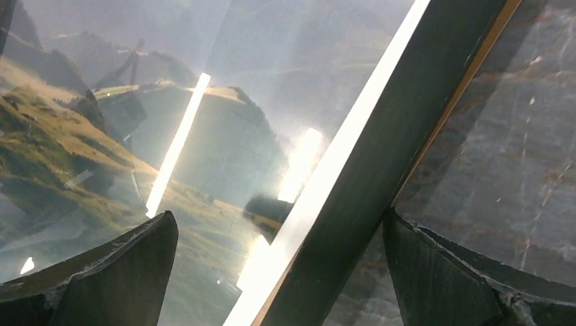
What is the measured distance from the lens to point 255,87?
177mm

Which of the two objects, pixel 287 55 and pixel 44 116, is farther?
pixel 44 116

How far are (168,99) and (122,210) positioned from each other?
0.228 ft

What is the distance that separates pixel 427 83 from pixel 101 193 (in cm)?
18.7

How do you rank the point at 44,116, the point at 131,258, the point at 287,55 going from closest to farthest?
the point at 131,258, the point at 287,55, the point at 44,116

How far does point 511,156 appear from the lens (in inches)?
5.35

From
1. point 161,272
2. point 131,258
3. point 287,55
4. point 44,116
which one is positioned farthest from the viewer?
point 44,116

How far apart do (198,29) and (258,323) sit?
148 mm

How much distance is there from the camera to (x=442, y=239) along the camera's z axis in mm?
110

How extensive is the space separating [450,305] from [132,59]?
197mm

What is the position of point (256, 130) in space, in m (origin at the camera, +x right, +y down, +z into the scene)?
(-0.015, -0.016, 0.177)

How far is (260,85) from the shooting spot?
0.177 m

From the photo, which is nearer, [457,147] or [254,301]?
[457,147]

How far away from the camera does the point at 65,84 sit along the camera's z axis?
22.9cm

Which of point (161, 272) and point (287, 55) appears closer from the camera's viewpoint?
point (161, 272)

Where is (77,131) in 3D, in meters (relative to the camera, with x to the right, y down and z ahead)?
(-0.130, -0.020, 0.224)

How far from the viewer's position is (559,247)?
0.130m

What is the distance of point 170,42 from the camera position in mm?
195

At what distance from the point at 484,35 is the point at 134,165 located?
0.589 ft

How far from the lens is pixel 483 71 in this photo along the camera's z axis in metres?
0.140

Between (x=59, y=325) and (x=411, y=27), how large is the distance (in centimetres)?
14.8

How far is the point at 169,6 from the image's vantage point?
0.639 feet

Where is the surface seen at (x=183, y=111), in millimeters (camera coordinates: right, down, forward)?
(-55, -27, 193)
